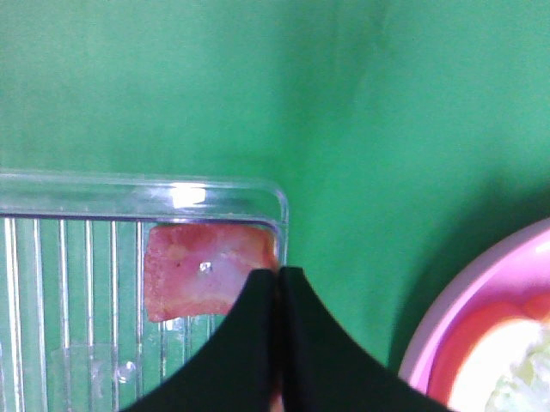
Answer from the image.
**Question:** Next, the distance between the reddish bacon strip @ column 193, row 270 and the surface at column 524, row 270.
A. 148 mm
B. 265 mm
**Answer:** A

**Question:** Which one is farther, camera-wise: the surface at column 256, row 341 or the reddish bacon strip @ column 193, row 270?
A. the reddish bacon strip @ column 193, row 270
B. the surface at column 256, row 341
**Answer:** A

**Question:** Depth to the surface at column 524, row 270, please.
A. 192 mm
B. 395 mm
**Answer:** A

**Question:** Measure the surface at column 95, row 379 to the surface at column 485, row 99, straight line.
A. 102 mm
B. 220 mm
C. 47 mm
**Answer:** B

